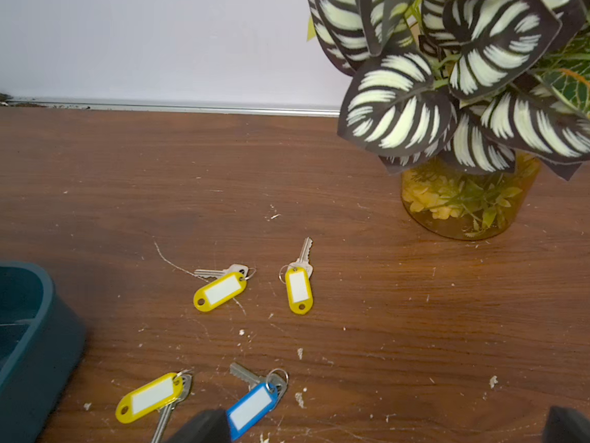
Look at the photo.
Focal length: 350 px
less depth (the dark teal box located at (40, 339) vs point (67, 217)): the dark teal box located at (40, 339)
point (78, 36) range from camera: 23 in
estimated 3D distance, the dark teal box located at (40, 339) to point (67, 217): 9 in
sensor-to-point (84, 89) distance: 26 in
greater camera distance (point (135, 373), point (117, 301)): point (117, 301)
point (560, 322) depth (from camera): 11 in
